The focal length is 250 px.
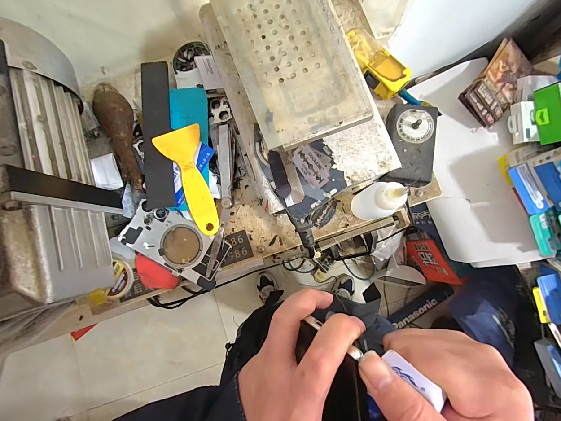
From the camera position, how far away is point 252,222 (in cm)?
32.1

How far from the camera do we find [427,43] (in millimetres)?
663

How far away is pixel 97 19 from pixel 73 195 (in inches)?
9.85

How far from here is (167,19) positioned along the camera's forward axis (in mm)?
370

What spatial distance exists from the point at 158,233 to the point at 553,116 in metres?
0.929

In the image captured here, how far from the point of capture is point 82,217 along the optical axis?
0.247m

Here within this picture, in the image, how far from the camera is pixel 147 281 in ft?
1.042

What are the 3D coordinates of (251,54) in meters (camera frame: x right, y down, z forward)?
(-0.023, -0.127, 0.204)

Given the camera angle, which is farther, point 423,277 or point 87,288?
point 423,277

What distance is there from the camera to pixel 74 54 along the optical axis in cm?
38.1

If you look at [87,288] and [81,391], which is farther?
[81,391]

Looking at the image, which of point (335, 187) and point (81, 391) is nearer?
point (335, 187)

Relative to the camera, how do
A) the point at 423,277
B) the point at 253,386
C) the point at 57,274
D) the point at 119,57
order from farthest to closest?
the point at 423,277, the point at 119,57, the point at 57,274, the point at 253,386

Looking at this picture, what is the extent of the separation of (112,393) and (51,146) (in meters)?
1.637

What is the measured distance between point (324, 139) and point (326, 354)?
18.2 centimetres

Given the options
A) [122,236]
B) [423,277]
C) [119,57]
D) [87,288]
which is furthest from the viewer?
[423,277]

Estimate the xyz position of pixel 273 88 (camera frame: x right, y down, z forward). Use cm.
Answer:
(-0.5, -9.7, 19.9)

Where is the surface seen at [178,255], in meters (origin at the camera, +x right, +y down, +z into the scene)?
(-0.127, 0.056, 0.314)

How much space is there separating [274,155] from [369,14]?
430 millimetres

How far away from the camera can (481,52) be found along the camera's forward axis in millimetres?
732

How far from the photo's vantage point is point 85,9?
329mm

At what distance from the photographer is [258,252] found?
316 mm

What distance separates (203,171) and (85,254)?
0.149 meters
